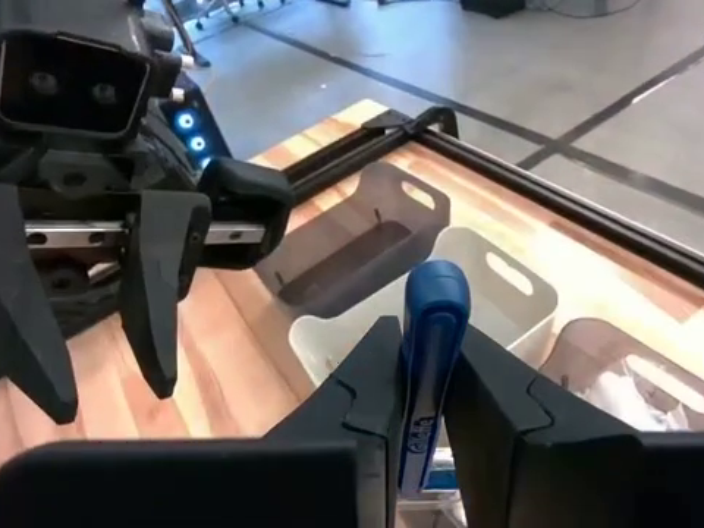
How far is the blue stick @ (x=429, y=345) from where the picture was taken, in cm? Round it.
8 centimetres

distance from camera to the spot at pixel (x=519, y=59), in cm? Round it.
287 centimetres

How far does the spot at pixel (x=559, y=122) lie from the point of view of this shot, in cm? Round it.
228 centimetres

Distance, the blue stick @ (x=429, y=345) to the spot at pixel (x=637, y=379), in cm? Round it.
31 centimetres

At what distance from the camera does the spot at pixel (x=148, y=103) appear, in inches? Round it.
7 inches

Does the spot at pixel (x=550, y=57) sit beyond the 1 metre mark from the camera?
yes

